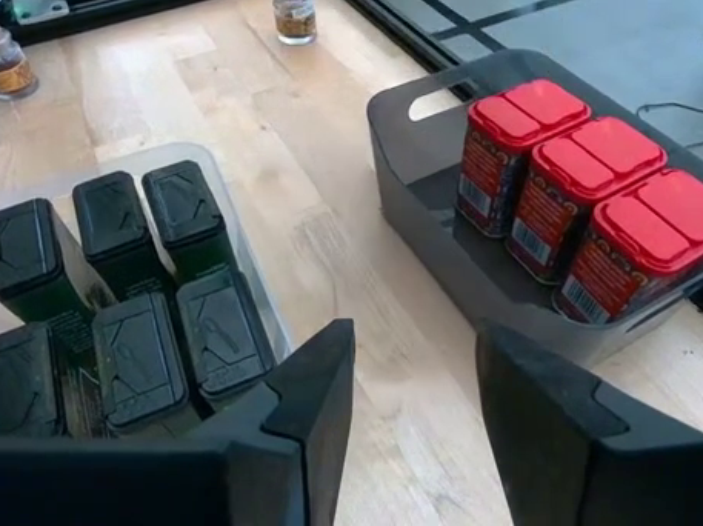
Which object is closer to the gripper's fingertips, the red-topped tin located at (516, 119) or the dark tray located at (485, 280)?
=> dark tray
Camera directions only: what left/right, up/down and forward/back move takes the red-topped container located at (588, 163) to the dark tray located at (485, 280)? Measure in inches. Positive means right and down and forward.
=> (-2.2, 2.4, -0.3)
